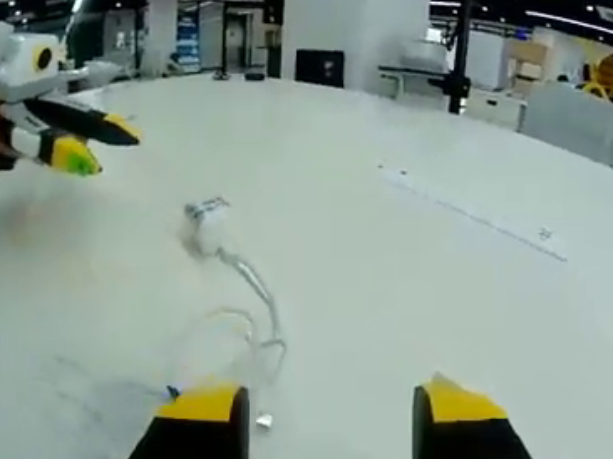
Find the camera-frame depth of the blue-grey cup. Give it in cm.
no blue-grey cup visible
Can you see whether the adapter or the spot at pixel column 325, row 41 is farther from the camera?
the spot at pixel column 325, row 41
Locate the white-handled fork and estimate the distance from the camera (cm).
white-handled fork not found
